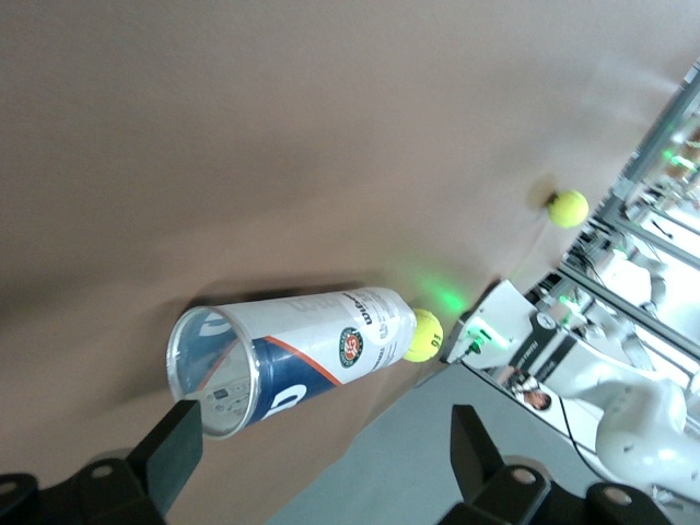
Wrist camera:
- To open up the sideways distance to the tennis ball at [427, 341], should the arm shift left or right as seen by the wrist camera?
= left
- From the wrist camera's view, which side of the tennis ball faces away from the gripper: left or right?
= right
